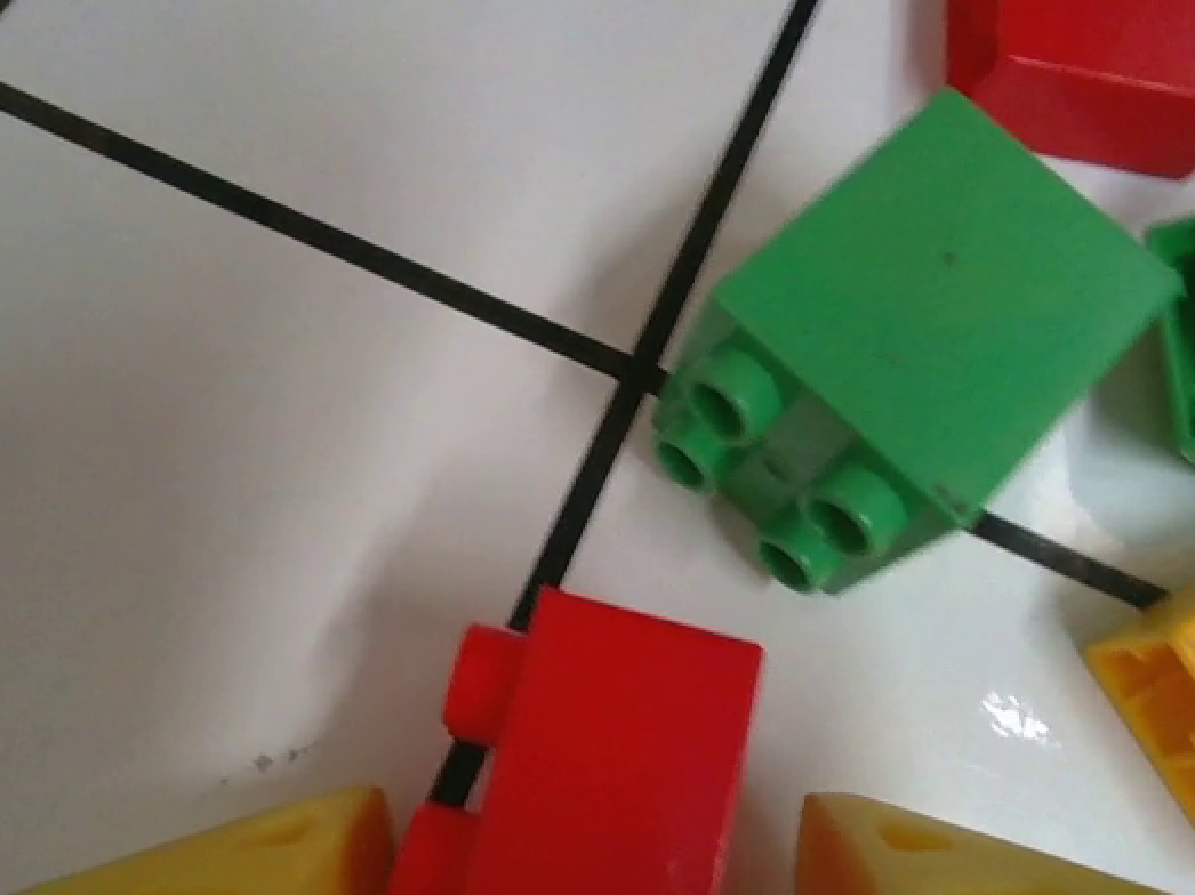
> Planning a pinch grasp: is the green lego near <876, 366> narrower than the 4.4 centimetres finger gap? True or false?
true
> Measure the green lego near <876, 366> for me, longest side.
approximately 4.8 centimetres
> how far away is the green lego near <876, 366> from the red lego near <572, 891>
approximately 5.3 centimetres
